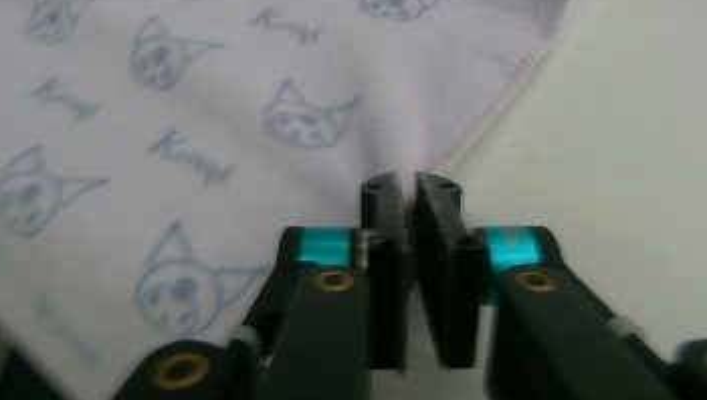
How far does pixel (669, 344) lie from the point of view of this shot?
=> Around 9.7 cm.
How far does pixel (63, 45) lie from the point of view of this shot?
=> Around 15.2 cm.
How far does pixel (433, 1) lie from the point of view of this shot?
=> Around 14.0 cm.
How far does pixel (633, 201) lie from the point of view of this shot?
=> Around 11.2 cm.
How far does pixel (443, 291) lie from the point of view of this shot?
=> Around 7.8 cm.
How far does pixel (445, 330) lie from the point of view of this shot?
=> Around 7.8 cm.
